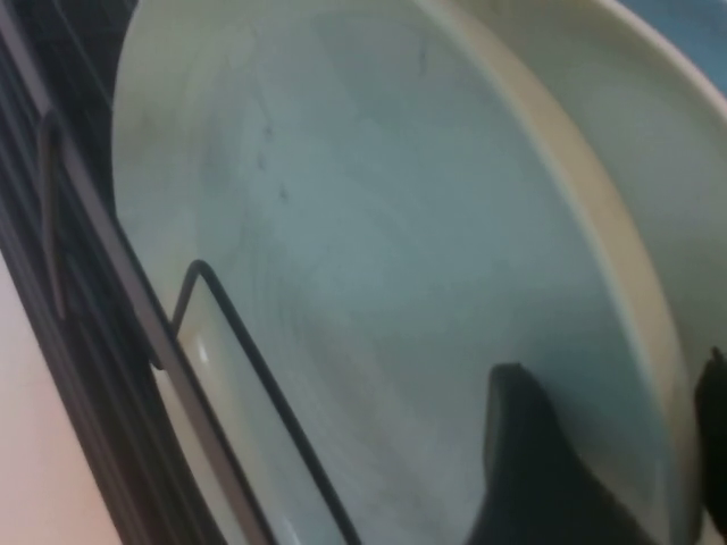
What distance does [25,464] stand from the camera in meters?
0.240

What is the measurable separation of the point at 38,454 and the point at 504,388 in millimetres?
198

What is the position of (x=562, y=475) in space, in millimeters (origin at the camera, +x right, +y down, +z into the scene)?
(24, 22, 78)

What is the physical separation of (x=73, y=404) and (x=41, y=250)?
6.0cm

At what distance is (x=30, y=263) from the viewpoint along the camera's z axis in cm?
26.1

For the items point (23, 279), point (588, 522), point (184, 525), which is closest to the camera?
point (588, 522)

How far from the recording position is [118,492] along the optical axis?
0.231m

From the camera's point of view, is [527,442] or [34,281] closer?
[527,442]

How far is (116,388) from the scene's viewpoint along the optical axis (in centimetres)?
23.7

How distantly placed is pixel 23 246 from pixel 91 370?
0.197ft

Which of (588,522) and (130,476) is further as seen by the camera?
(130,476)

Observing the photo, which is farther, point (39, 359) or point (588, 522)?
point (39, 359)

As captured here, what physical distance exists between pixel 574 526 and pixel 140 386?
0.196 m

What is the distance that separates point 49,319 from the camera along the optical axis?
0.253 meters

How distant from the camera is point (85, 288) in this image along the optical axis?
9.74 inches

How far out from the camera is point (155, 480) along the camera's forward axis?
228 mm

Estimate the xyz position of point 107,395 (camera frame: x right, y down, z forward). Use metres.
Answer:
(-0.085, 0.040, 0.237)

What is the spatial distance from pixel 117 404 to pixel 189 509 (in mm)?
43

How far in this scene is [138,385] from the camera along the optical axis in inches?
9.35

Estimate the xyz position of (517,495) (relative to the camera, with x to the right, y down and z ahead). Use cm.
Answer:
(1.7, 2.3, 7.4)

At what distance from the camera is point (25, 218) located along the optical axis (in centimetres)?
26.4

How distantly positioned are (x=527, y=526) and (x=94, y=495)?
0.692 feet

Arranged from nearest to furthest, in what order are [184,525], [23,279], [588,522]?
[588,522]
[184,525]
[23,279]
